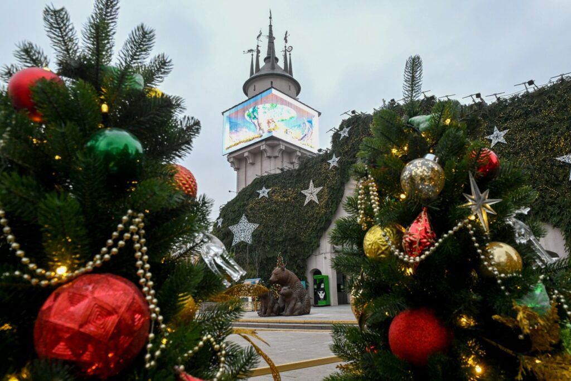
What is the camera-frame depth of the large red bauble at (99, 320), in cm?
87.5
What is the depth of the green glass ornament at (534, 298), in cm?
164.7
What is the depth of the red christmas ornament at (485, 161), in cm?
206.6
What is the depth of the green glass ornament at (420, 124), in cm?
223.4
